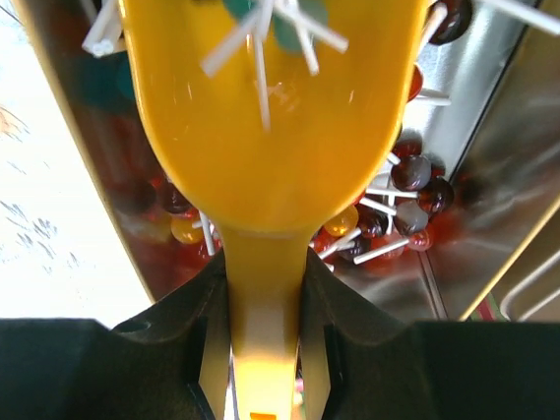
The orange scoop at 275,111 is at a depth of 10 centimetres.
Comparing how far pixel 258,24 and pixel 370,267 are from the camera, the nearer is pixel 258,24.
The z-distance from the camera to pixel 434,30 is 10 centimetres.
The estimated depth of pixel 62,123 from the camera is 14 centimetres.
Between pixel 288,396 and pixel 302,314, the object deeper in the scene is pixel 288,396.
